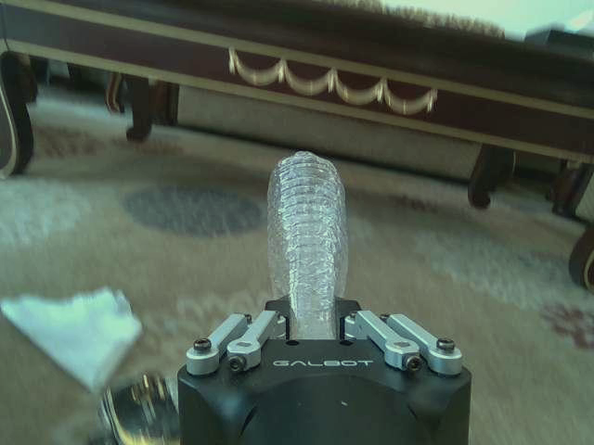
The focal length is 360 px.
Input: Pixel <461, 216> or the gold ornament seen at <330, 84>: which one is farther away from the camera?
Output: Pixel <461, 216>.
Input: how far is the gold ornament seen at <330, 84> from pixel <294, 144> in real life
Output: Roughly 119.4 centimetres.
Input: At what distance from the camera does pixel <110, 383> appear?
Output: Roughly 39.9 centimetres.
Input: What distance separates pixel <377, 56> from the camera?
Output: Roughly 75.1 centimetres.
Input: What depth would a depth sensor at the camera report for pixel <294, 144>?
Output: Roughly 196.7 centimetres.
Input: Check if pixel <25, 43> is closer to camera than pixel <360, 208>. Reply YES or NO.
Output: YES.
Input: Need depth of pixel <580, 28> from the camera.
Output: Roughly 91.0 centimetres.
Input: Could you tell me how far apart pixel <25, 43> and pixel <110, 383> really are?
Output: Roughly 79.6 centimetres.
